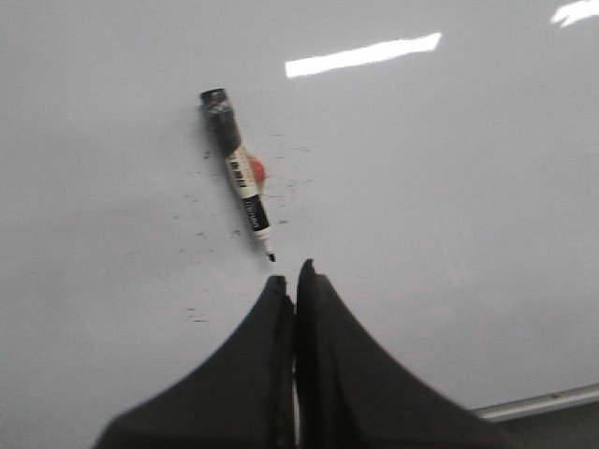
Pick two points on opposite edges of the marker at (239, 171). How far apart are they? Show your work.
Real span ≈ 13.7 cm
Edge pixels: (212, 90), (269, 259)
Apparent span = √((269 − 212)² + (259 − 90)²) = 178 px
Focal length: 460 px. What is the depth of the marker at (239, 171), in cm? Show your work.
Depth = focal length × real span / apparent span = 460 × 13.7 / 178 = 35.4 cm
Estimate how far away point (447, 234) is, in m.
0.40
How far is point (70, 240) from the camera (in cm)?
37.2
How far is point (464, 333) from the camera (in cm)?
41.9
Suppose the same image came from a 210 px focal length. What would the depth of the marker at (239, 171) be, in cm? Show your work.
Depth = focal length × real span / apparent span = 210 × 13.7 / 178 = 16.2 cm
